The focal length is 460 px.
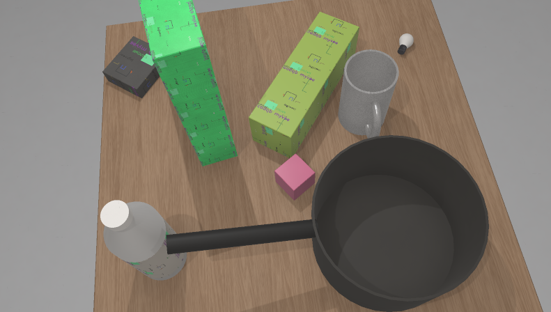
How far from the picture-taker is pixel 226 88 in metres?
0.76

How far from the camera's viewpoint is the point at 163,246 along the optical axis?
1.776ft

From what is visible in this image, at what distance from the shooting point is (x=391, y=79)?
64.7 cm

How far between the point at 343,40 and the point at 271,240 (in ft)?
1.12

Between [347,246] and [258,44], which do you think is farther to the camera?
[258,44]

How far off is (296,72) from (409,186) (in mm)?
232

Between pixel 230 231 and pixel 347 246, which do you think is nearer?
pixel 230 231

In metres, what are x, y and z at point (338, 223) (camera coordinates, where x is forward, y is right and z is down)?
(0.647, 0.088, 0.094)

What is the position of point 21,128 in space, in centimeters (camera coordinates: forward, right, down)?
(176.5, -97.9, -10.6)

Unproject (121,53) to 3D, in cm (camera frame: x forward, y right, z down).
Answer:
(76.6, -25.6, -17.0)

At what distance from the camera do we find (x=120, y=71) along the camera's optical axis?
750 mm

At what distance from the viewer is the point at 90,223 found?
158.4cm

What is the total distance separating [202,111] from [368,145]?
0.21 meters

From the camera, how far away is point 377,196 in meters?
0.66

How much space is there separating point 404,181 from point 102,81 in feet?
4.94

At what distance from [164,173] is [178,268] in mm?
151

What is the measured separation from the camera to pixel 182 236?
20.00 inches

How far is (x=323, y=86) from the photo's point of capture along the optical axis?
673 millimetres

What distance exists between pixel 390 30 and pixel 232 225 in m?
0.43

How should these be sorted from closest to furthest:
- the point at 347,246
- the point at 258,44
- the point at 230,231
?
the point at 230,231, the point at 347,246, the point at 258,44

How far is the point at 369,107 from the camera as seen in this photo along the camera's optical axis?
636 mm

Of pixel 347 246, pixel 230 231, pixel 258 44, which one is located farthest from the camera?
pixel 258 44
